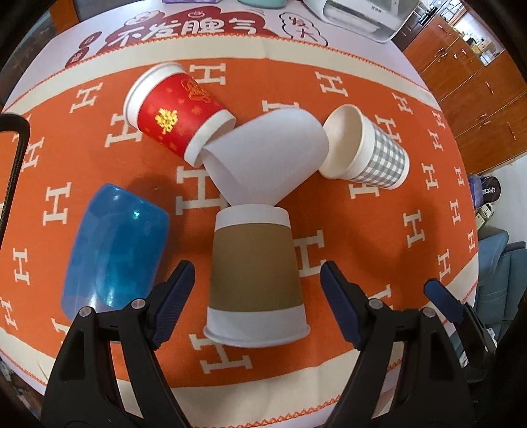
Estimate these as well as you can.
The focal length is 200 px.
If the robot picked up the blue plastic cup near <123, 230>, it would carry it to the white cup near <259, 162> by moving it to the right in the frame.
If the red cup near <165, 104> were picked up and set down at the white cup near <259, 162>, it would have traveled across the image to the right.
The displacement taking the brown paper cup near <255, 298> to the red cup near <165, 104>, expressed in the camera's left/right, up/down and forward/back, is 67 millimeters left, 124 millimeters up and 21 millimeters forward.
For the white cup near <259, 162> versus the brown paper cup near <255, 298> in the camera frame, the vertical direction is up.
Toward the white cup near <259, 162>, the blue plastic cup near <123, 230> must move in the image in this vertical direction: up.
